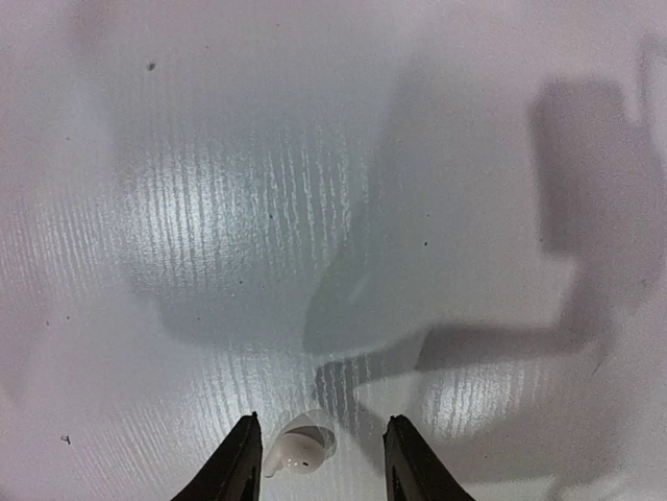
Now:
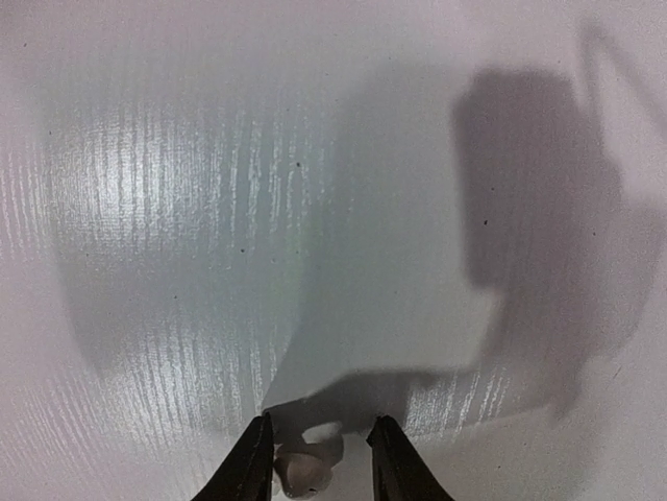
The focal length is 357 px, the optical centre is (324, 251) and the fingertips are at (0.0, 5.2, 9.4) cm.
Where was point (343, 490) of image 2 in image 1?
[342, 469]
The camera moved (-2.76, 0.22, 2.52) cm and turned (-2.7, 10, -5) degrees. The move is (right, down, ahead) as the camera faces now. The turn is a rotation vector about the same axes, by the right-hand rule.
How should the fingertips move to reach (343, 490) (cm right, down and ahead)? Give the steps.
Same point in image 1: (342, 469)
Lens distortion: significant, but it mostly cancels in the depth
With the camera's turn undone = (342, 469) rotated by (2.7, -10, 5) degrees = (262, 447)
Shift in x = 262 - 343 = -81 px
Pixels from centre = 262 - 324 = -62 px
Depth = (focal length * move right - pixels from centre * move ahead) / shift = (357 * (-2.76) - (-62) * 2.52) / (-81) = (-985.32 - (-156.24)) / (-81) = -829.08 / (-81) = 10.2 cm
Right of the camera: about 0.6 cm
Down from the camera: about 8.1 cm
Offset = (right, down, depth) - fingertips = (0.6, 8.1, 10.2) - (0.0, 5.2, 9.4) = (0.6, 2.9, 0.8) cm
Would closing now pinch that exact spot? no
